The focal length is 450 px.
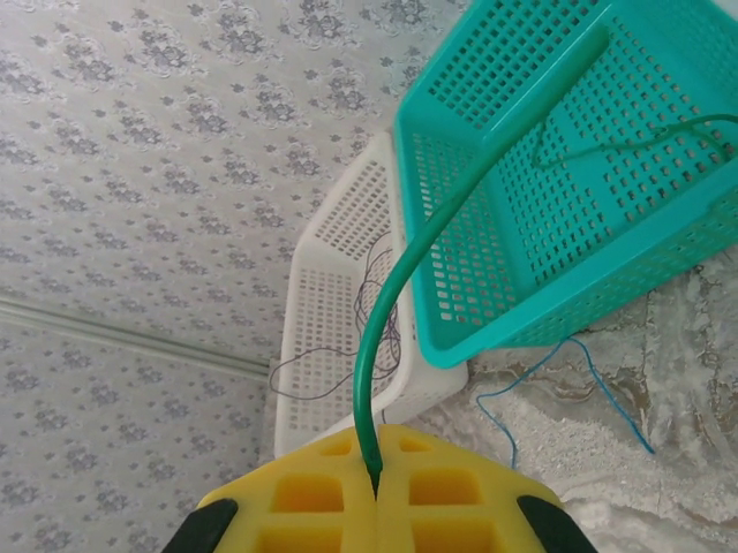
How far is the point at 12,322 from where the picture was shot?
0.808 m

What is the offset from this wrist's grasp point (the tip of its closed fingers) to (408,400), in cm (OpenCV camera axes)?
(3.4, 7.7, 31.5)

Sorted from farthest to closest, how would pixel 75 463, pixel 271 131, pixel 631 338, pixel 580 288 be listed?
pixel 75 463
pixel 271 131
pixel 631 338
pixel 580 288

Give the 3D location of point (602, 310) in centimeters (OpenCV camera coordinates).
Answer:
(16.3, 2.3, 31.4)

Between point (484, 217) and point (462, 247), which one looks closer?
point (462, 247)

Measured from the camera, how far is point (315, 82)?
51.5cm

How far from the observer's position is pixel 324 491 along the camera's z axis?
7.2cm

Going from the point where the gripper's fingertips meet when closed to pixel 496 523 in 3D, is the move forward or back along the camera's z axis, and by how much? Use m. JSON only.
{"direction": "back", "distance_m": 0.035}

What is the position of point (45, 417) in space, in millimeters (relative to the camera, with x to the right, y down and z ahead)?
(-554, 240, 760)

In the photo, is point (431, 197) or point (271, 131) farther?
point (271, 131)

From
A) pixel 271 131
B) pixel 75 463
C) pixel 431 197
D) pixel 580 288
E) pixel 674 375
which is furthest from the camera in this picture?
pixel 75 463

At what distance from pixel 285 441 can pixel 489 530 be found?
49.7cm

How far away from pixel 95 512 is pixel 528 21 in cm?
92.4

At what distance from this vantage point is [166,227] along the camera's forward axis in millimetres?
686

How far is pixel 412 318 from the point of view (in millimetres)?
370

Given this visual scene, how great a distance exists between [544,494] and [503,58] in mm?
501

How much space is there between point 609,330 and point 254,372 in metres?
0.823

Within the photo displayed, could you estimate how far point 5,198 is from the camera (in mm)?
632

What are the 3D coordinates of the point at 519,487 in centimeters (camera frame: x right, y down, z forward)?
(2.2, 3.1, 6.5)

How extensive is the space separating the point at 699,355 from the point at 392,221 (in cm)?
27.2

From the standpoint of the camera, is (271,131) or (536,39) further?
(271,131)

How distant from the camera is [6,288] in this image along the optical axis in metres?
0.789

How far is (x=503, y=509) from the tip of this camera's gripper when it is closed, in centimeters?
3.7

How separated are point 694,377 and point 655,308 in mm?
51

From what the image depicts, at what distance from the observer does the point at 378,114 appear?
55.0 centimetres

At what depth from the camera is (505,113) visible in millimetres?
508

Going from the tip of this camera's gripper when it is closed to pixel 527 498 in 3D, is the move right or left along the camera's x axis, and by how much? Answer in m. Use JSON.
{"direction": "right", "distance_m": 0.021}
